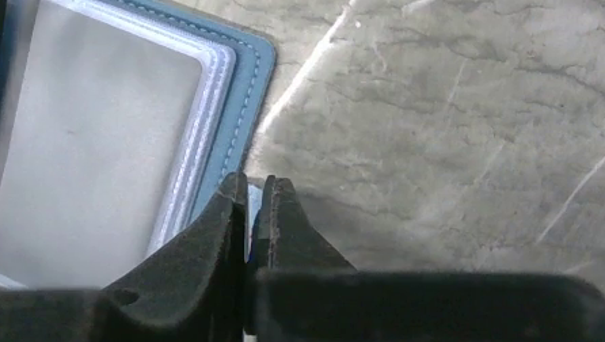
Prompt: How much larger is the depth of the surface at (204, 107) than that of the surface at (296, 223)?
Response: Approx. 2.0 inches.

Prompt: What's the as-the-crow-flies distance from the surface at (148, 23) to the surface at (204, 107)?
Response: Approx. 1.1 inches.

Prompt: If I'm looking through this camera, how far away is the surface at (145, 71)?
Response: Approx. 6.3 inches.

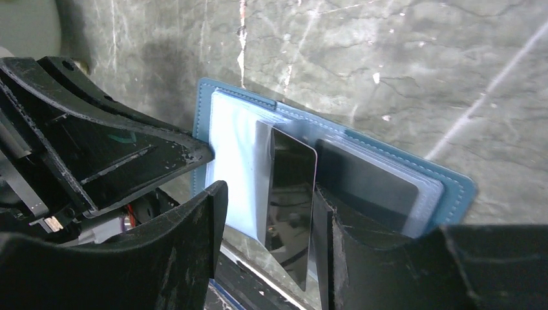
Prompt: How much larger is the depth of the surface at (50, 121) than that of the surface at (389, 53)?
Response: Approx. 1.9 inches.

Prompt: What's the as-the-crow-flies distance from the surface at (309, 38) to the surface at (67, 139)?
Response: Approx. 6.1 inches.

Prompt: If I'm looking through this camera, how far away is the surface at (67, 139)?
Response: Approx. 6.7 inches.

